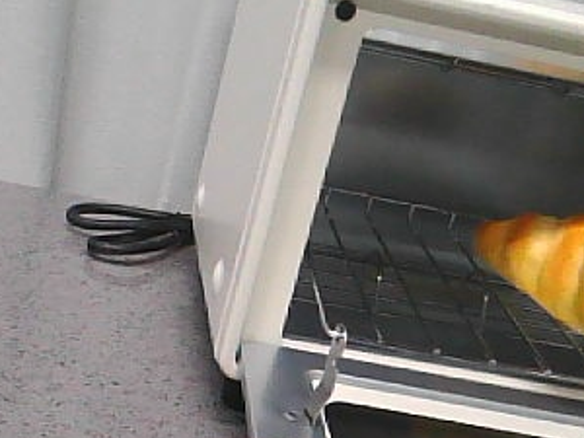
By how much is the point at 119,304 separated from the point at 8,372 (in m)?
0.107

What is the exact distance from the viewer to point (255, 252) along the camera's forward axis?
1.334 feet

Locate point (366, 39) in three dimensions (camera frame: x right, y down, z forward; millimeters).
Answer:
(30, -72, 398)

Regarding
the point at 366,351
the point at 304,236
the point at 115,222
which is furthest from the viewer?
the point at 115,222

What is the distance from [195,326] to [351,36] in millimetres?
208

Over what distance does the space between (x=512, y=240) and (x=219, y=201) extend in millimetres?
145

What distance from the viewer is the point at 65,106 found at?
0.682 metres

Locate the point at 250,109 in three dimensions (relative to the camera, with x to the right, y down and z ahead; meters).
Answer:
(-0.020, -0.051, 0.449)

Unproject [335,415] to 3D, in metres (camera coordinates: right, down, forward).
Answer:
(0.021, 0.096, 0.465)

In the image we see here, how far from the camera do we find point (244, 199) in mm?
424

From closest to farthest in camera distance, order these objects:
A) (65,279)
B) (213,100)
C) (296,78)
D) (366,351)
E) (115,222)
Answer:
1. (296,78)
2. (366,351)
3. (65,279)
4. (115,222)
5. (213,100)

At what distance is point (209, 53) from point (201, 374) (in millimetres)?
273

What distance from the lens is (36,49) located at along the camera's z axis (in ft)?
2.133

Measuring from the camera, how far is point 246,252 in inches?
16.08

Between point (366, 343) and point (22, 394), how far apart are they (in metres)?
0.166

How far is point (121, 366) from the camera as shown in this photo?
46.1cm

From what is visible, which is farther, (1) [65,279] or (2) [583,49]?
(1) [65,279]

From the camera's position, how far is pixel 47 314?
1.627 ft

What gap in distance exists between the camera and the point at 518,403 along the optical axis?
435 millimetres

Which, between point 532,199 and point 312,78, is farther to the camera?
point 532,199

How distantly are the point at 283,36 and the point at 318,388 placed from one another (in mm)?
145

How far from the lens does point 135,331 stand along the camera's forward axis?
0.501 metres

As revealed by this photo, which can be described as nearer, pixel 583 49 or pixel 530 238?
pixel 583 49
